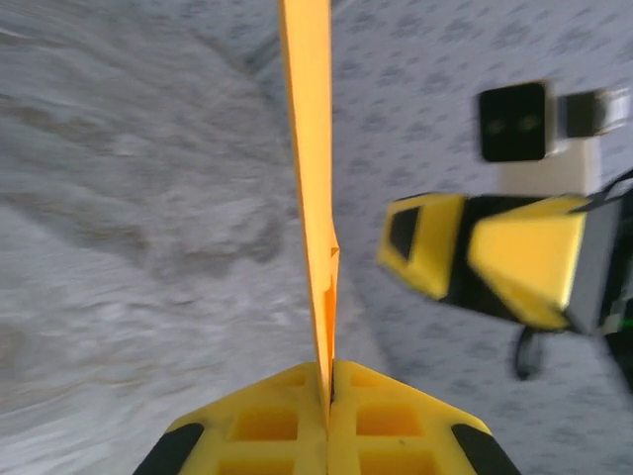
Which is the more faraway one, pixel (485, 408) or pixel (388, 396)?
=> pixel (485, 408)
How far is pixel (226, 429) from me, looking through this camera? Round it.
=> 6 centimeters
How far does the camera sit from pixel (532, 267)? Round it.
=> 14 centimeters
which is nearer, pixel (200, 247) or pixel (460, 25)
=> pixel (200, 247)
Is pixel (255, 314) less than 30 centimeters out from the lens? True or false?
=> false
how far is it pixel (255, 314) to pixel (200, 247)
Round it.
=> 11 centimeters
